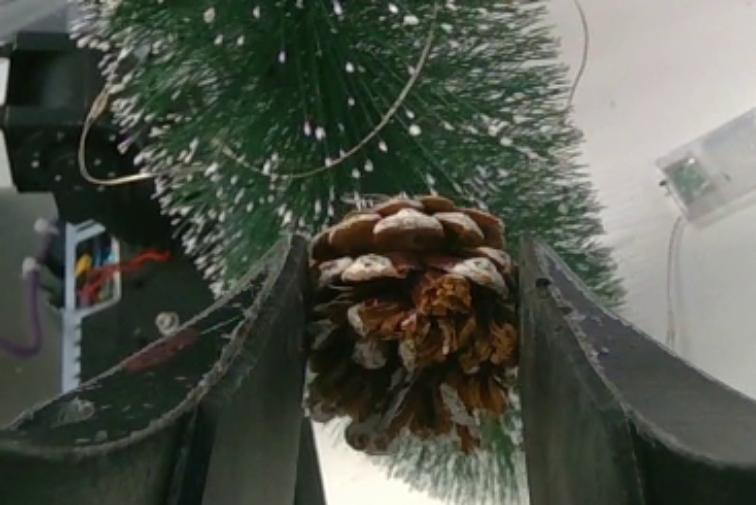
> From the fingertips, how far forward (along the gripper axis) is the tree at 312,3? I need it in cm. Format: JSON
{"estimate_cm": 4.5}
> Compared with the jaws, is the tree at 312,3 on the left or the right? Format: JSON
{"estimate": "left"}
